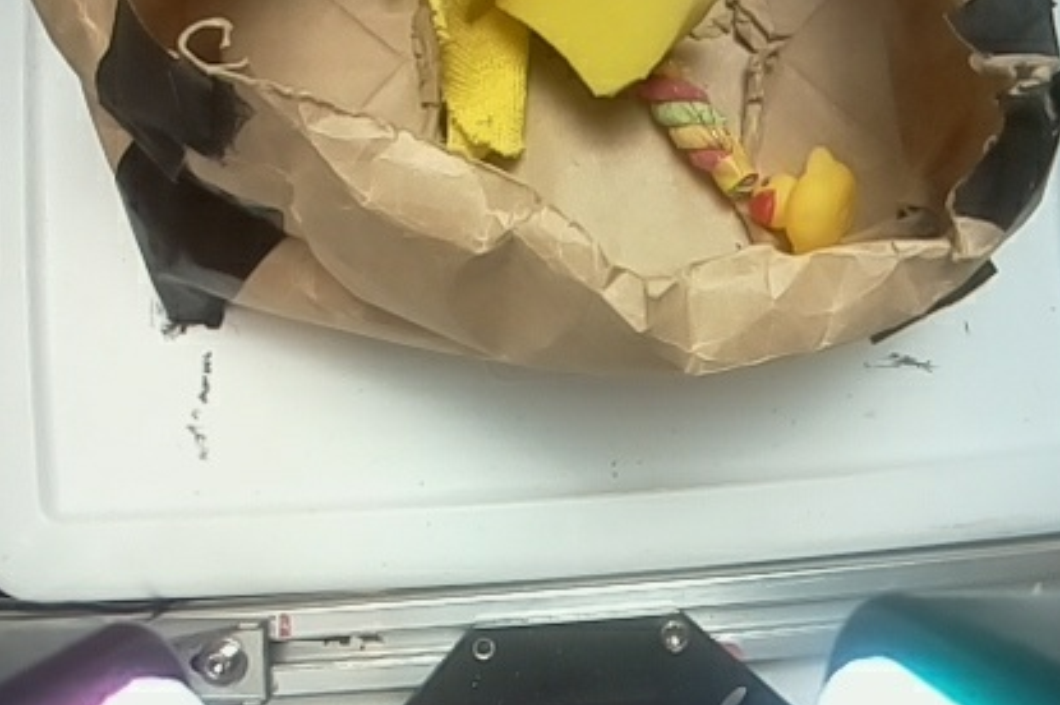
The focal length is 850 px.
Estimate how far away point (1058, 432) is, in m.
0.28
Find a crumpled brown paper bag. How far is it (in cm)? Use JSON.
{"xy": [478, 251], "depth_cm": 17.4}
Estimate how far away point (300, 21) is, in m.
0.28
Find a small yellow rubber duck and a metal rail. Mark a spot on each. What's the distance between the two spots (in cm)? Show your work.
Small yellow rubber duck: pixel (821, 200), depth ≈ 26.3 cm
Metal rail: pixel (731, 609), depth ≈ 28.5 cm
Gap across the image ≈ 13.6 cm
Depth gap = 28.5 − 26.3 = 2.2 cm
Distance = √(gap across the image² + depth gap²) = √(13.6² + 2.2²) = 13.8 cm
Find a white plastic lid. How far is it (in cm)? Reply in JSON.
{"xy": [478, 471], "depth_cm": 28.7}
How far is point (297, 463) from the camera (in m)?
0.29
